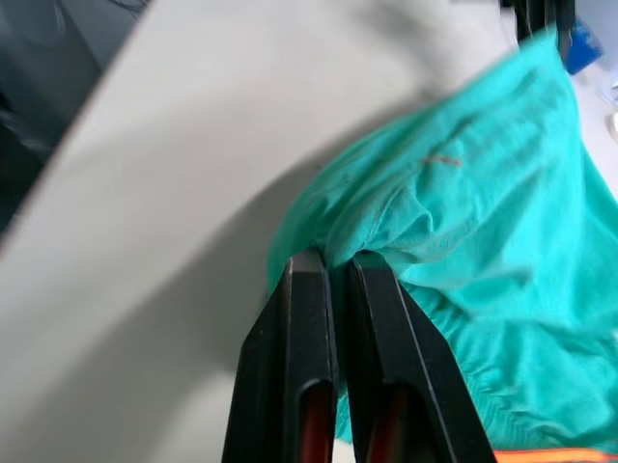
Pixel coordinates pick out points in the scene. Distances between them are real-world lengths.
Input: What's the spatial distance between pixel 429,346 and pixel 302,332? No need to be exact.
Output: about 0.02 m
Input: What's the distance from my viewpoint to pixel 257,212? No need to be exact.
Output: about 0.19 m
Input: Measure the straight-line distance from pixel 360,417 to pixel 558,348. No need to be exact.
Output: about 0.16 m
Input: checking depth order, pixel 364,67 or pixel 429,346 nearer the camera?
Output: pixel 429,346
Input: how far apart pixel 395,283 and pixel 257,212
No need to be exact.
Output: about 0.12 m
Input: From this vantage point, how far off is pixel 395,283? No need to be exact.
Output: about 0.07 m
